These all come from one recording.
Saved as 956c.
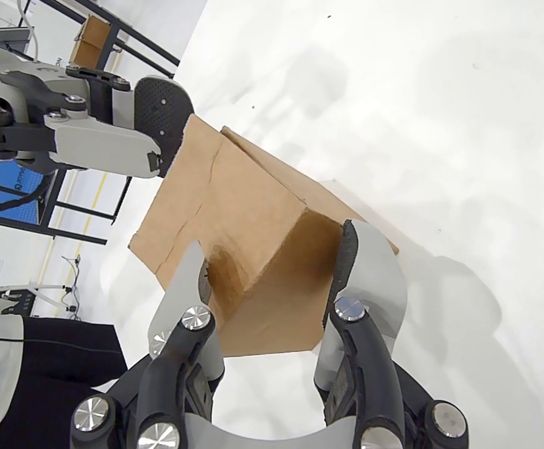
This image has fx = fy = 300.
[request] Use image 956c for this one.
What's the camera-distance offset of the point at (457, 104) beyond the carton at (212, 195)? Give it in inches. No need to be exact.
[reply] 1 in
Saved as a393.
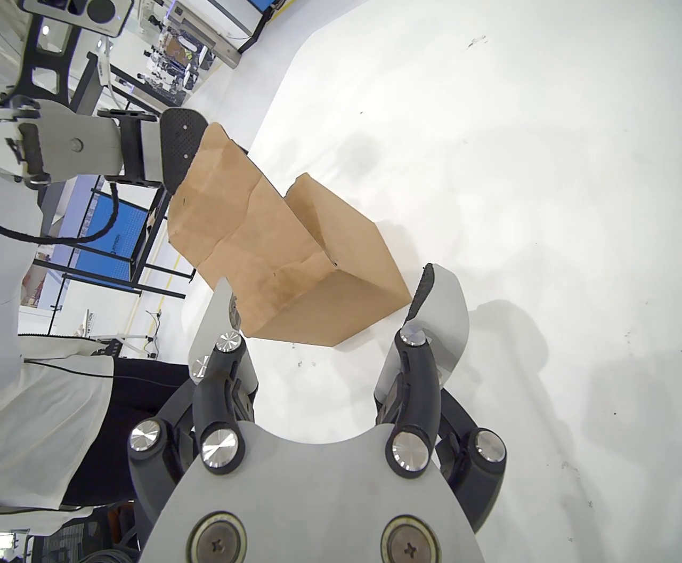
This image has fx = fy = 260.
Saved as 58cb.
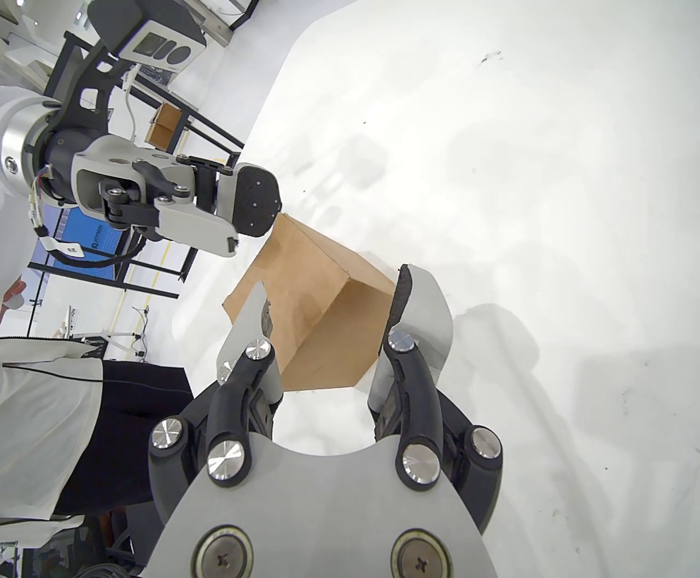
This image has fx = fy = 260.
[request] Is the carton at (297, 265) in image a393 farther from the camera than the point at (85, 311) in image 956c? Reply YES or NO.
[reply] NO
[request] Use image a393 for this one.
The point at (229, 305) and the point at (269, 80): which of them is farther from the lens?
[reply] The point at (269, 80)
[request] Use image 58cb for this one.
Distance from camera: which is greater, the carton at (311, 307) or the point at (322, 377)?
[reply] The point at (322, 377)
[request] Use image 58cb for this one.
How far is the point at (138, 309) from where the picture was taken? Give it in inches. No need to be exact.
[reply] 86 in
